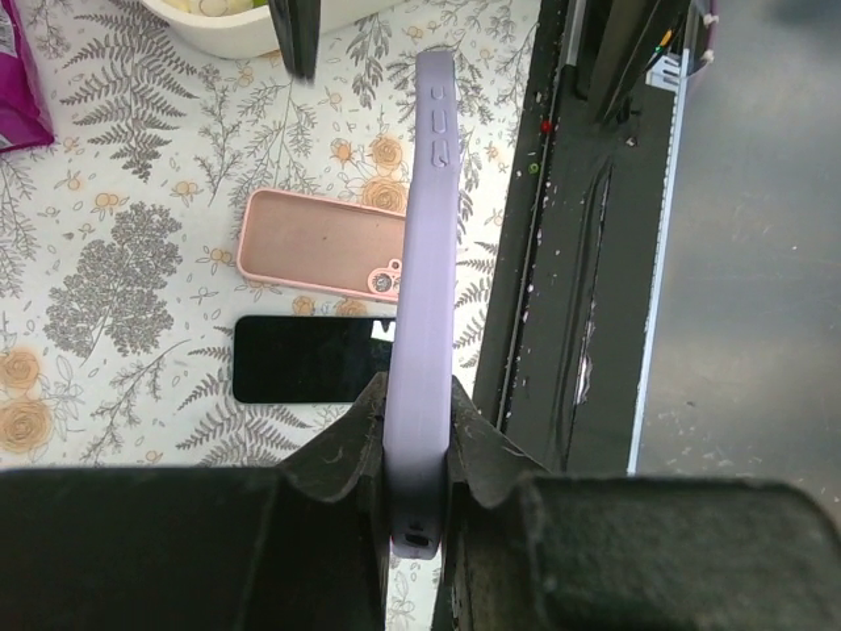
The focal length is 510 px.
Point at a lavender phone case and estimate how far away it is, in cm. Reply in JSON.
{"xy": [415, 434], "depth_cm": 8.9}
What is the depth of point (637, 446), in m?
0.464
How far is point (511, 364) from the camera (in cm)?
45.2
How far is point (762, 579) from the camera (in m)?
0.030
